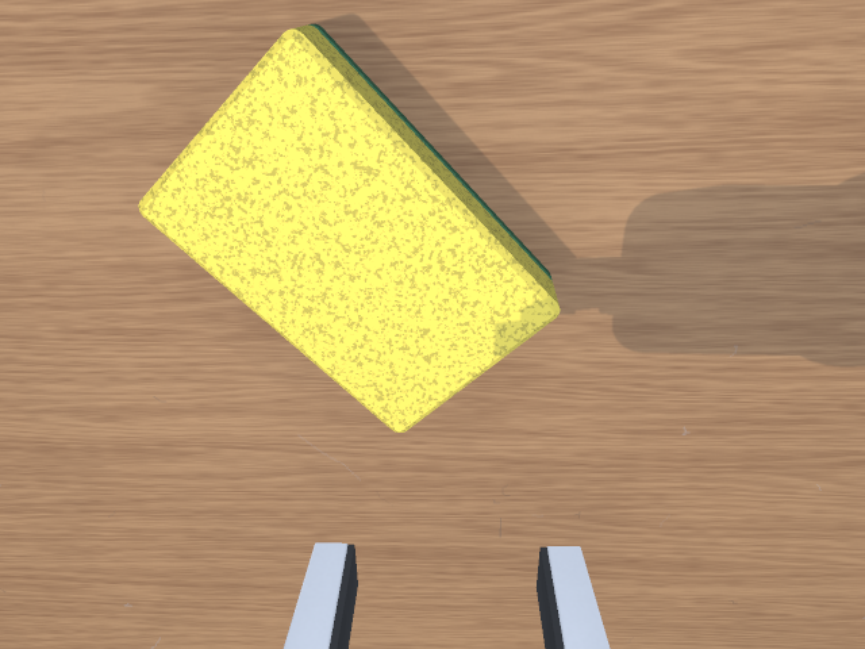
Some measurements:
sideways and vertical correction to aim the gripper at the sponge at (x=350, y=233)?
a. 27 millimetres to the right and 37 millimetres down b. 27 millimetres to the left and 37 millimetres up c. 27 millimetres to the right and 37 millimetres up d. 27 millimetres to the left and 37 millimetres down
b

Please tell me the depth of point (x=652, y=281) as seen from the camera.
a. 419 millimetres b. 211 millimetres c. 830 millimetres d. 107 millimetres
b

How far left/right must the TCP travel to sit in line with point (x=652, y=281)?
a. 66 millimetres to the right b. 66 millimetres to the left
a

